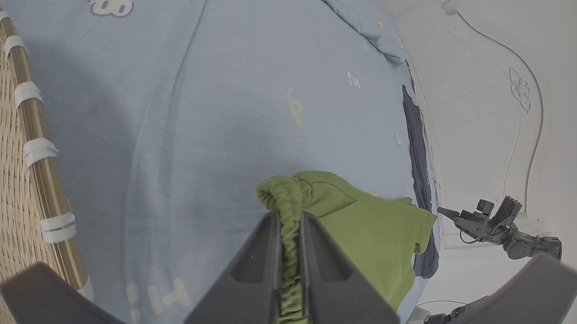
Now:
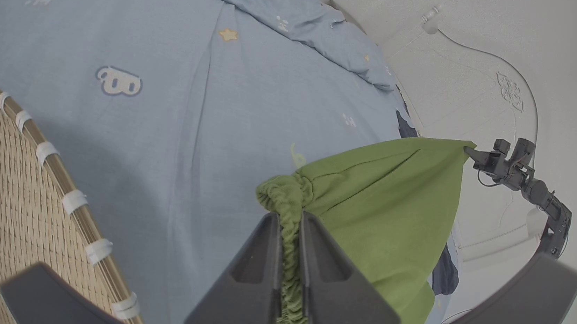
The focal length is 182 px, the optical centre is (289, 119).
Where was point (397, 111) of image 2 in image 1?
[403, 86]
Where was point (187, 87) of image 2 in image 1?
[182, 14]
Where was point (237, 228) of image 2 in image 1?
[218, 167]
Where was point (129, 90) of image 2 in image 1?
[119, 12]
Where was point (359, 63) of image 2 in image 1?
[371, 28]
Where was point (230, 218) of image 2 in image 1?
[211, 154]
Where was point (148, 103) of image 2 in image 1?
[137, 25]
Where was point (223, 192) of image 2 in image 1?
[206, 125]
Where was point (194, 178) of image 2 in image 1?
[175, 106]
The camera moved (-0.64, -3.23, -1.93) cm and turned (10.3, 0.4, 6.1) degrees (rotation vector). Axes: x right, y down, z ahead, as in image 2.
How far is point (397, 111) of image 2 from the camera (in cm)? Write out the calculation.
In image 1: (403, 86)
Lens distortion: too large to triangulate
Estimated depth ≈ 76.3 cm
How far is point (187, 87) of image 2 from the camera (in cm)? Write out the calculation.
In image 1: (182, 14)
Lens distortion: too large to triangulate
Estimated depth ≈ 19.5 cm
